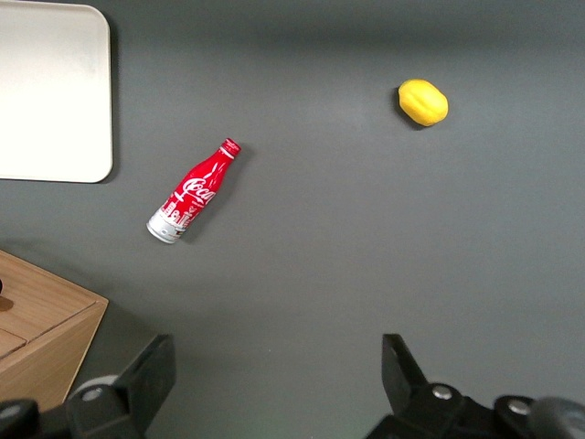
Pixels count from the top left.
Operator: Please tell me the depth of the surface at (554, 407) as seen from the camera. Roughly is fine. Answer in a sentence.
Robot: The surface at (554, 407) appears at a camera distance of 10cm.
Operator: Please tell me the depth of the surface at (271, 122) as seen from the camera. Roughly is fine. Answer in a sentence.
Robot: The surface at (271, 122) appears at a camera distance of 57cm.
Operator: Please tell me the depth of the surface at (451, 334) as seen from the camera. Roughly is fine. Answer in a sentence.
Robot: The surface at (451, 334) appears at a camera distance of 61cm.
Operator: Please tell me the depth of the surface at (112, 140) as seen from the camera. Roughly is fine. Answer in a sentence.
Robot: The surface at (112, 140) appears at a camera distance of 56cm.
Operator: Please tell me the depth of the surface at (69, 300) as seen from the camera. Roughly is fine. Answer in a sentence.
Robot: The surface at (69, 300) appears at a camera distance of 54cm.
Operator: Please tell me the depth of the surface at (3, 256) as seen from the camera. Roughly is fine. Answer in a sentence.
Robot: The surface at (3, 256) appears at a camera distance of 56cm.
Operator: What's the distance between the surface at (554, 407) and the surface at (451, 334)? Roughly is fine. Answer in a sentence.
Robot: The distance of the surface at (554, 407) from the surface at (451, 334) is about 57cm.
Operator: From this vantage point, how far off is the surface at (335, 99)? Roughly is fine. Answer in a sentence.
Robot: The distance from the camera to the surface at (335, 99) is 56cm.
